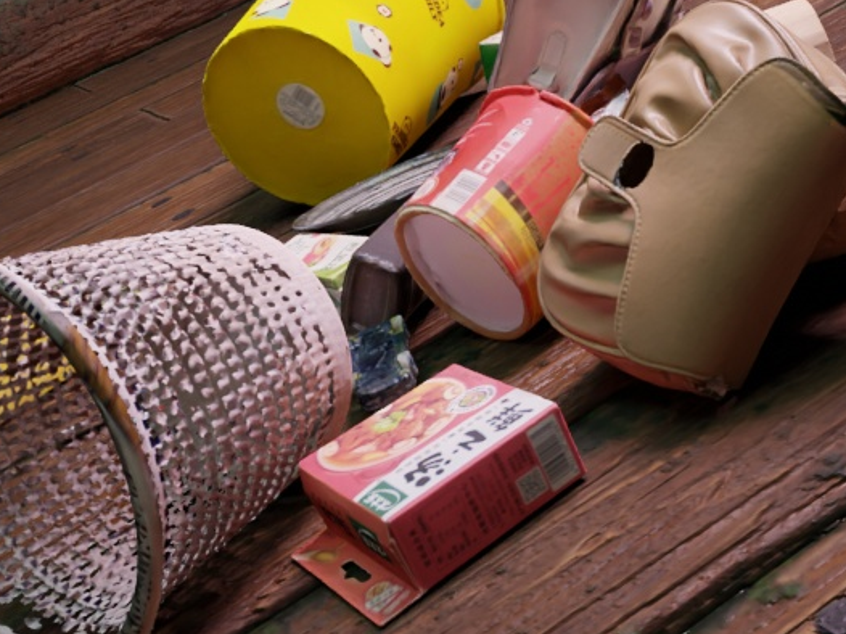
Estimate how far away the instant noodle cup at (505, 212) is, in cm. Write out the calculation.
Endpoints: (524, 84), (460, 324)
Actual size ≈ 15.6 cm
Size in the image = √((524 - 460)² + (324 - 84)²) = 248 px
Focal length ≈ 1480 px
Distance = focal length × actual size / size in the image = 1480 × 15.6 / 248 = 93.1 cm
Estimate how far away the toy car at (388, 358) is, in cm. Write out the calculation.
Endpoints: (385, 320), (385, 406)
Actual size ≈ 5.3 cm
Size in the image = 406 - 320 = 86 px
Distance = focal length × actual size / size in the image = 1480 × 5.3 / 86 = 91.2 cm
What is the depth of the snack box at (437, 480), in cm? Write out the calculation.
Endpoints: (305, 570), (540, 396)
Actual size ≈ 14.6 cm
Size in the image = √((540 - 305)² + (570 - 396)²) = 292 px
Distance = focal length × actual size / size in the image = 1480 × 14.6 / 292 = 74.0 cm
